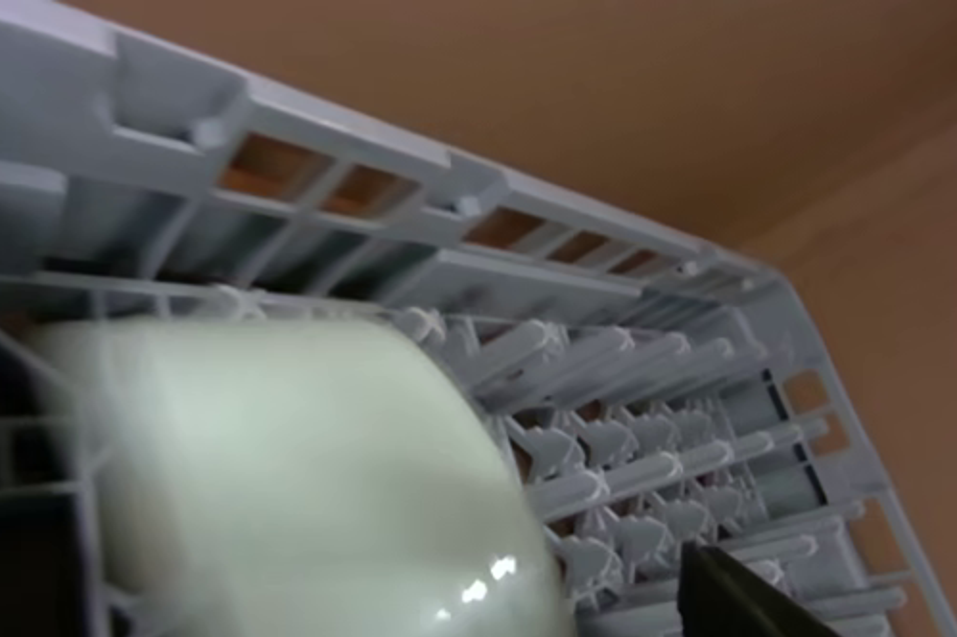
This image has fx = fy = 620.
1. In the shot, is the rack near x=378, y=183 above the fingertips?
Yes.
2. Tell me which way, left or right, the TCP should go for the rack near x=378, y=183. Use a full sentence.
With respect to the fingers, the rack near x=378, y=183 is located on the left.
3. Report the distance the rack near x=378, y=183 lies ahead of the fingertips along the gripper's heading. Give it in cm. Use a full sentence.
Only counting the approach direction, the rack near x=378, y=183 is forward of the fingertip plane by 13.6 cm.
